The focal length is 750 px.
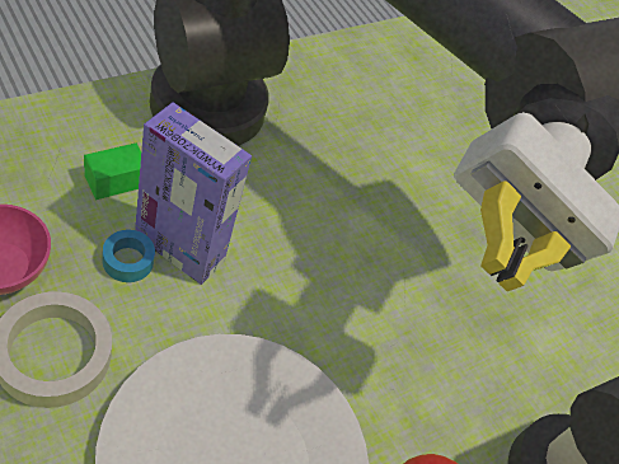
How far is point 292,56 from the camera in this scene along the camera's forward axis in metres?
0.991

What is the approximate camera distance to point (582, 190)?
52.1 cm

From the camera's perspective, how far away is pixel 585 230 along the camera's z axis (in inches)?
20.39

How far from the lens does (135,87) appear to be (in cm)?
89.1

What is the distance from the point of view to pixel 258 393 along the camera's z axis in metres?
0.690

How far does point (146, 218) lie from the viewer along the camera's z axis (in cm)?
72.8

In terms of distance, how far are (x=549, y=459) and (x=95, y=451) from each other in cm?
39.8

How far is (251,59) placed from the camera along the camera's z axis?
786mm

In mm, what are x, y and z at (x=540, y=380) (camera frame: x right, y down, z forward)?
(235, 152, 779)

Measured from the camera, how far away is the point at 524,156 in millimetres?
501

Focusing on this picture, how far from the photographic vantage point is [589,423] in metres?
0.602

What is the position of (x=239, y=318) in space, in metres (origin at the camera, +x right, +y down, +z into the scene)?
(-0.070, 0.086, 0.737)

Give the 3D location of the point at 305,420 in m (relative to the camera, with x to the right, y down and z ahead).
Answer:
(-0.004, 0.171, 0.683)

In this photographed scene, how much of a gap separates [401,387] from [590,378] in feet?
0.693
